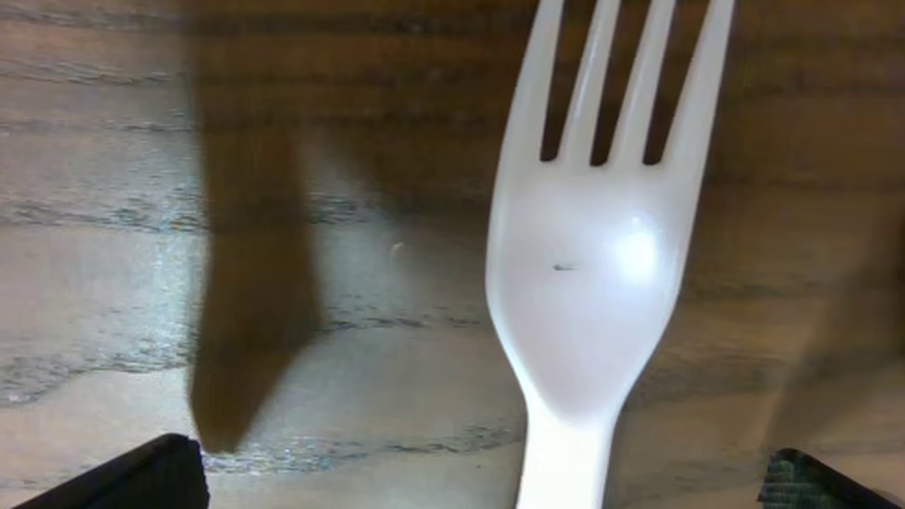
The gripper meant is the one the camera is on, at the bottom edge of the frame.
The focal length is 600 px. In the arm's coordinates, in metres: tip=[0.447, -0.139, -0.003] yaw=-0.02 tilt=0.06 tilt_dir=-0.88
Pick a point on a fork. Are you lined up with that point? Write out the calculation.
Fork: pixel (591, 223)
Going straight down, the gripper lands at: (474, 452)
Offset right in the image ≈ 0.015 m
Offset up in the image ≈ 0.044 m
Image right, in the arm's axes = (cos(yaw), sin(yaw)) = (cos(-0.02), sin(-0.02)) = (1.000, -0.020)
Image up, in the arm's axes = (-sin(yaw), cos(yaw)) = (0.020, 1.000)
Move = offset right · image right + offset up · image up = 0.015 · (1.000, -0.020) + 0.044 · (0.020, 1.000) = (0.016, 0.044) m
Goal = tip + move = (0.447, -0.139) + (0.016, 0.044) = (0.463, -0.095) m
Length of the move = √(0.016² + 0.044²) = 0.047 m
Lined up (within 0.02 m)? 0.047 ≥ 0.02, so no
